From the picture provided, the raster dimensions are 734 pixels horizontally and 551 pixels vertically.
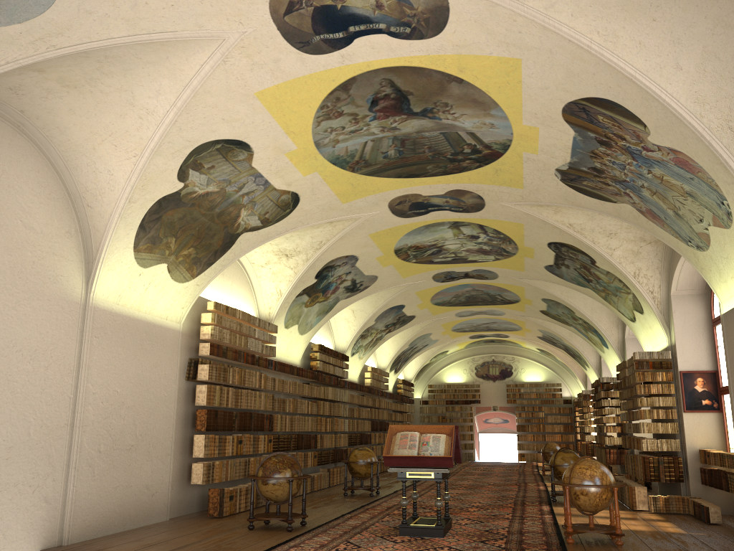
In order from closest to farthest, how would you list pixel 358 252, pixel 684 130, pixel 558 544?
pixel 684 130 → pixel 558 544 → pixel 358 252

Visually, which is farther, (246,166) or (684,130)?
(246,166)

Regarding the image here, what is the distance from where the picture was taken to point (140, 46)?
8686 millimetres

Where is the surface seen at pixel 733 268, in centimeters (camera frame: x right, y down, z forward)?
(612, -33, 1061)

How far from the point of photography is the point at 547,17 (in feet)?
27.0

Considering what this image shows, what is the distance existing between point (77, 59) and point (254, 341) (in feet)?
30.7

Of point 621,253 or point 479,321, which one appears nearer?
point 621,253

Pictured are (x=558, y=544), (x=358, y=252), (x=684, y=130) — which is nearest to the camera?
(x=684, y=130)

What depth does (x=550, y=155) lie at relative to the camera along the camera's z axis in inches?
479

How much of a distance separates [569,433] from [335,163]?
32.0 meters

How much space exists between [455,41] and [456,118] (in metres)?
2.44

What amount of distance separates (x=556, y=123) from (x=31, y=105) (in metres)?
8.43

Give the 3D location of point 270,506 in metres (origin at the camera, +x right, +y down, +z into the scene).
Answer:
(-2.40, 5.45, 15.84)

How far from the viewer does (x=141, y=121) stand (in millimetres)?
10136

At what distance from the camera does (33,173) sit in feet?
33.6

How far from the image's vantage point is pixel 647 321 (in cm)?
1740

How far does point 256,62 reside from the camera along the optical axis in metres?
9.60

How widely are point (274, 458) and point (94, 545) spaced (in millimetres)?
3481

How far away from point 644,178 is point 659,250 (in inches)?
209

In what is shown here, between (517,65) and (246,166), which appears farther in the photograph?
(246,166)

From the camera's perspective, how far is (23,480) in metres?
9.75

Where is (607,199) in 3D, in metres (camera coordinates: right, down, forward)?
(4.88, -1.79, 12.89)

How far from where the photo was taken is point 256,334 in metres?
17.0
